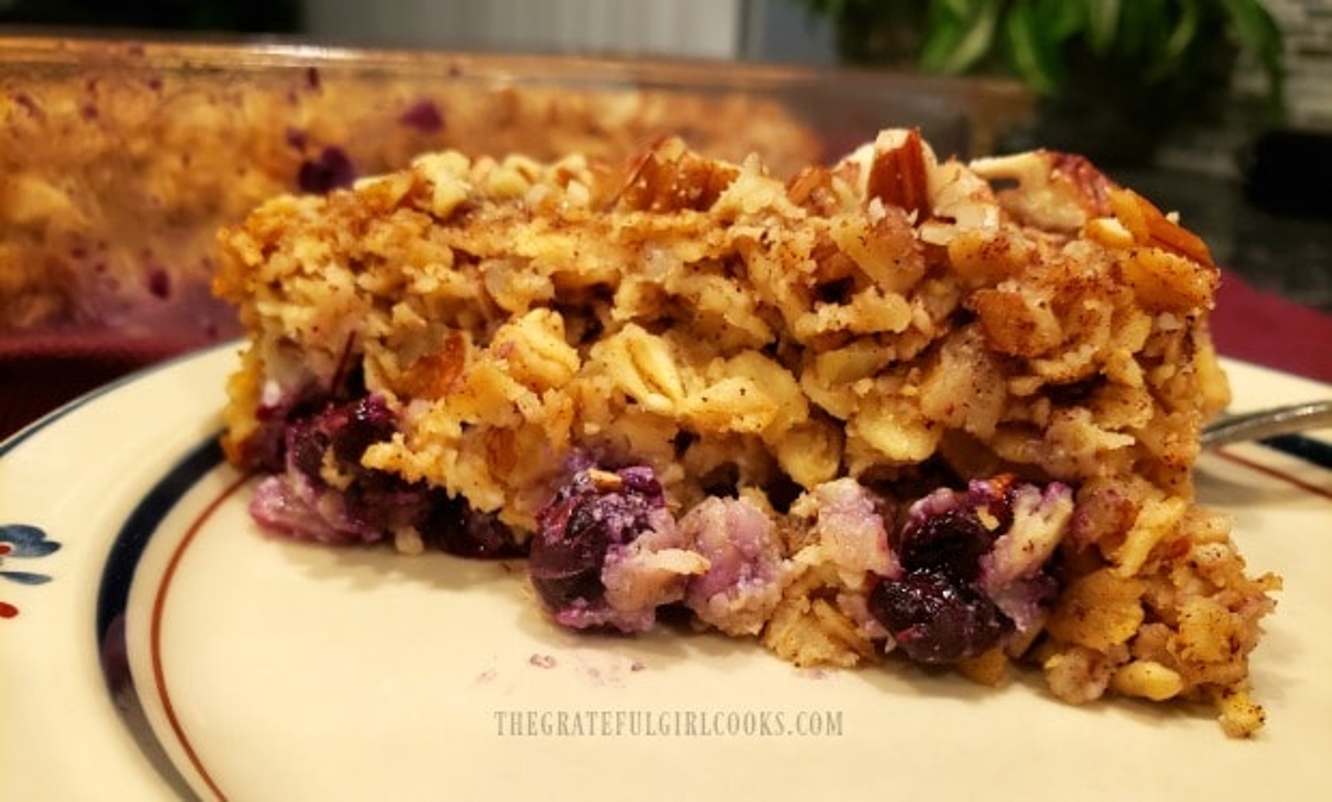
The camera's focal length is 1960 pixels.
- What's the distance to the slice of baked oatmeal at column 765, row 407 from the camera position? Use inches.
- 7 in
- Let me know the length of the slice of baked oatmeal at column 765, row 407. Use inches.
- 4 in
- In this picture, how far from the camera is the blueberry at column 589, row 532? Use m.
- 0.16 m
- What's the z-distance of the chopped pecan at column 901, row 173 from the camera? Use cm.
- 17 cm
